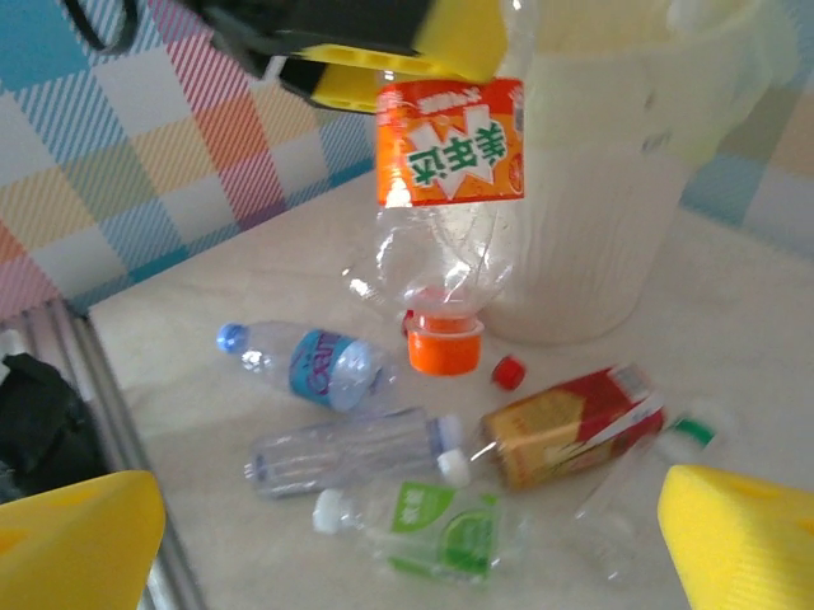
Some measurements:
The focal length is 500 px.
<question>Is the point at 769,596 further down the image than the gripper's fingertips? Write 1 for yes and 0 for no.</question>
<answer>1.</answer>
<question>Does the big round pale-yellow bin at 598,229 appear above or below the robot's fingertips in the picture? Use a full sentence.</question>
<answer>The big round pale-yellow bin at 598,229 appears above the robot's fingertips in the picture.</answer>
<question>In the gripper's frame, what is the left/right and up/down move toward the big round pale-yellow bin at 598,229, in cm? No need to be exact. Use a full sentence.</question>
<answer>To line the gripper up with the big round pale-yellow bin at 598,229 in its own frame, it should move 16 centimeters right and 5 centimeters down.</answer>
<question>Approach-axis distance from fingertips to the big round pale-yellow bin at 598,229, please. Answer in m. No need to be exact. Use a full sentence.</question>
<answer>The along-axis distance from the fingertips to the big round pale-yellow bin at 598,229 works out to 0.33 meters.</answer>
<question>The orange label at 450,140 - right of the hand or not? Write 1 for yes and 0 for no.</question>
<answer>1</answer>
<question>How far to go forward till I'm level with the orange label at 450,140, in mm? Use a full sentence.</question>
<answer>The along-axis distance from the fingertips to the orange label at 450,140 works out to 109 millimeters.</answer>
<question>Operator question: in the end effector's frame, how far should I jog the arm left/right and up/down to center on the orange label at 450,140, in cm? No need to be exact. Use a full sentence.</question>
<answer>In the tool frame, pointing the fingers straight at the orange label at 450,140 calls for a shift of 1 centimeter right and 5 centimeters up.</answer>
